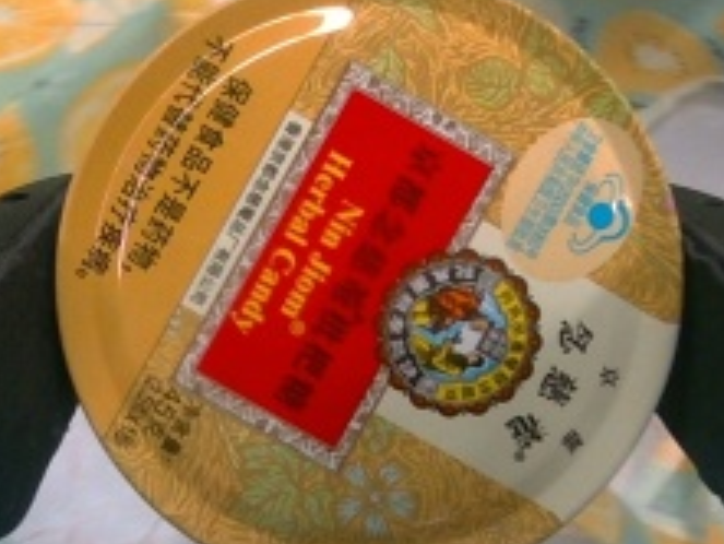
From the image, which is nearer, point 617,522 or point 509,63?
point 509,63

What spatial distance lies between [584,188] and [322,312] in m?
0.030

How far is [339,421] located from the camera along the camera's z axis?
7.3 cm

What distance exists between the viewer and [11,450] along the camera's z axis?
0.231ft

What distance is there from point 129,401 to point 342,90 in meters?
0.039

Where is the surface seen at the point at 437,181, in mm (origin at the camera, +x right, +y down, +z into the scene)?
(8, -9, 74)

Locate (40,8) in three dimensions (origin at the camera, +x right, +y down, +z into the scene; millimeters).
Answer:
(-114, -94, 246)

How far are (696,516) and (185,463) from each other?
208 millimetres

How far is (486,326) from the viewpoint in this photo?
7.4 cm

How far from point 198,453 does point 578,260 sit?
44mm

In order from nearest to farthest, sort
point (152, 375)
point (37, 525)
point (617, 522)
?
point (152, 375), point (37, 525), point (617, 522)

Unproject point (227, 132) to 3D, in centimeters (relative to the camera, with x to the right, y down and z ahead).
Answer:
(-1.4, -1.5, 7.4)

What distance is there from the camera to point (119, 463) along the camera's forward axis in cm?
7.2

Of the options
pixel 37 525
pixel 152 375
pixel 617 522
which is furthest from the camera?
pixel 617 522

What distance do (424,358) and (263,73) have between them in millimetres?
34

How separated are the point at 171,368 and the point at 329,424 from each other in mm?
17

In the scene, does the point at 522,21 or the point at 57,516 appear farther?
the point at 57,516

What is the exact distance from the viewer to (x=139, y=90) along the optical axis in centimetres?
7.5

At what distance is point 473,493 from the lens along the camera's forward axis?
7.5 centimetres

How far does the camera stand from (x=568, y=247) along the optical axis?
0.075 meters

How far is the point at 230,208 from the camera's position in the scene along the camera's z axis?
74 millimetres

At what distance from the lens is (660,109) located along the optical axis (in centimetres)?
28.6

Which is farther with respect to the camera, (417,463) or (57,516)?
(57,516)
